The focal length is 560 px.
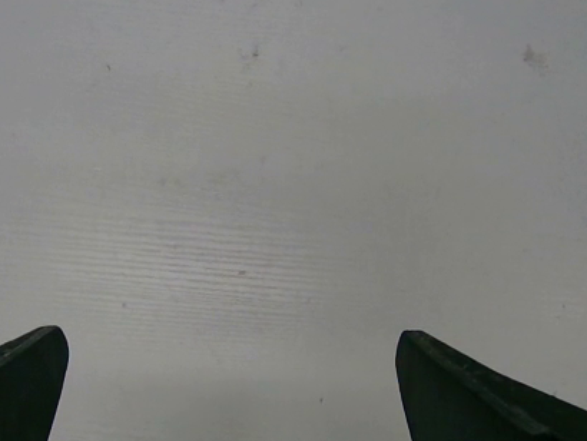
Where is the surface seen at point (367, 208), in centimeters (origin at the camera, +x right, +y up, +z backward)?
(4.6, 0.7, -36.4)

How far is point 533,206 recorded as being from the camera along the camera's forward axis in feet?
1.255

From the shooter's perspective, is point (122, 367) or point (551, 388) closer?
point (122, 367)

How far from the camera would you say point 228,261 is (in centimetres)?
34.0

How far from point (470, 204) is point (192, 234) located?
181 mm

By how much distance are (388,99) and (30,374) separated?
31.2 cm

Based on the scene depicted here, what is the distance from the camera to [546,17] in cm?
41.7

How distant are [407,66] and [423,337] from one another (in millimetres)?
291

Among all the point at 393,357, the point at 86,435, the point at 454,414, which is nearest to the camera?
the point at 454,414

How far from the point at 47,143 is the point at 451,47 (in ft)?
0.898

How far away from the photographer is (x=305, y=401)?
1.075ft

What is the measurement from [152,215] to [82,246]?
4.6cm

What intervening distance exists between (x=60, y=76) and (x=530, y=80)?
31.2 cm

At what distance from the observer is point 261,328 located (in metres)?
0.333

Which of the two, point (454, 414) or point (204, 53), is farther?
point (204, 53)

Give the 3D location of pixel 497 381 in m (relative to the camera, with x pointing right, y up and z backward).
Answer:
(0.038, -0.030, -0.105)

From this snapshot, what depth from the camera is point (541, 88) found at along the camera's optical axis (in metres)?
0.404

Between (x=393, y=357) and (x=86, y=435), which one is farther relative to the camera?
(x=393, y=357)

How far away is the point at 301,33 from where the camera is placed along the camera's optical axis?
0.385 m

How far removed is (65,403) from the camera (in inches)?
12.09

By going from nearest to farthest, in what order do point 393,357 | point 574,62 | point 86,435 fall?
1. point 86,435
2. point 393,357
3. point 574,62

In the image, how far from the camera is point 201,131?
1.174ft

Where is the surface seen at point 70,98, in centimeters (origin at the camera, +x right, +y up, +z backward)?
(-14.0, 7.7, -35.0)
